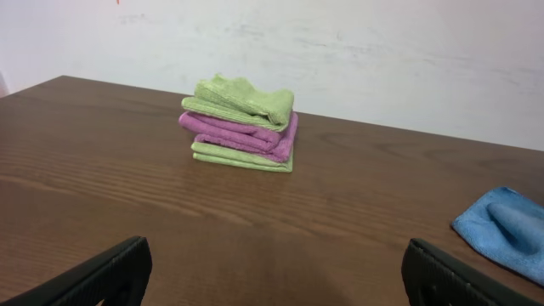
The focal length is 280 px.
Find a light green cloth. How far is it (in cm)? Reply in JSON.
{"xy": [227, 99], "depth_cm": 38.8}
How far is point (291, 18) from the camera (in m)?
0.577
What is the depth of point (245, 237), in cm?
30.9
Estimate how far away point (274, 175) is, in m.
0.414
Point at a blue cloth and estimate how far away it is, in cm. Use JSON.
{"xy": [499, 225], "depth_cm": 37.0}
